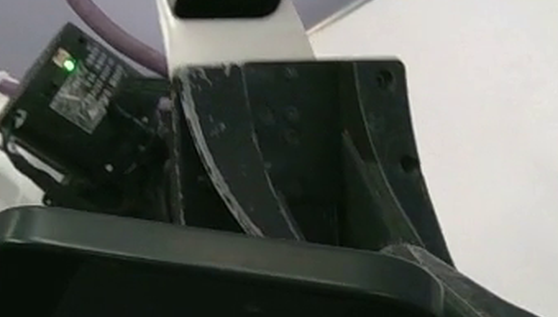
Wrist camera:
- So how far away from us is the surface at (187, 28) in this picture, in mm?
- Looks like 249 millimeters.
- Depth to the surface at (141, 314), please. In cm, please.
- Roughly 9.8 centimeters.
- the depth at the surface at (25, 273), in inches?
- Roughly 3.7 inches.
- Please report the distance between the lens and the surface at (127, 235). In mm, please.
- 93 millimeters from the camera.
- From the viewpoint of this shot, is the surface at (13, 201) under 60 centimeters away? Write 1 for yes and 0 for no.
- 1
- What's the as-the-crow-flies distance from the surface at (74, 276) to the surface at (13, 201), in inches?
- Roughly 11.5 inches in a straight line.
